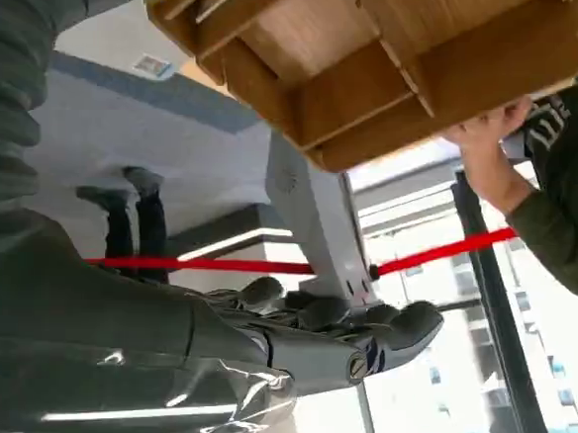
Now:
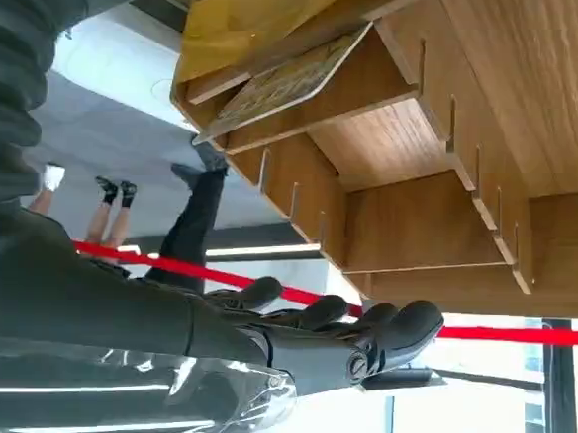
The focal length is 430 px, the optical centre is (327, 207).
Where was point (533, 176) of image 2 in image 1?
[416, 35]
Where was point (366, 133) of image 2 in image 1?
[293, 32]
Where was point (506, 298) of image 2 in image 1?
[419, 126]
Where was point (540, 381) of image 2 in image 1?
[477, 295]
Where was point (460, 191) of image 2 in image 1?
[370, 59]
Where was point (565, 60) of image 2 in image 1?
out of view
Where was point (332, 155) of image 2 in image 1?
[270, 60]
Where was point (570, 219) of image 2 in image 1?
[447, 60]
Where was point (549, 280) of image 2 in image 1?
[443, 103]
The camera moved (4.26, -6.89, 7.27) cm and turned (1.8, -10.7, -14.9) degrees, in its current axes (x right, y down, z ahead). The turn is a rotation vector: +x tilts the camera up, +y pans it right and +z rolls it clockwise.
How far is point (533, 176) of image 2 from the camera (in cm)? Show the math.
Same point in image 1: (416, 35)
Lens distortion: small
Without the rotation = (416, 35) rotated by (-1.8, 10.7, 14.9) degrees = (545, 80)
Shift in y = 80 - 176 = -96 px
Pixels from centre = 80 - 207 = -127 px
Depth = (focal length * move down - pixels from centre * move ahead) / shift = (430 * (-6.89) - (-127) * 7.27) / (-96) = (-2962.7 - (-923.29)) / (-96) = -2039.41 / (-96) = 21.2 cm
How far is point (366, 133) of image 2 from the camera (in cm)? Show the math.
Same point in image 1: (293, 32)
Lens distortion: small
Without the rotation = (293, 32) rotated by (-1.8, 10.7, 14.9) degrees = (417, 53)
Shift in y = 53 - 133 = -80 px
Pixels from centre = 53 - 207 = -154 px
Depth = (focal length * move down - pixels from centre * move ahead) / shift = (430 * (-6.89) - (-154) * 7.27) / (-80) = (-2962.7 - (-1119.58)) / (-80) = -1843.12 / (-80) = 23.0 cm
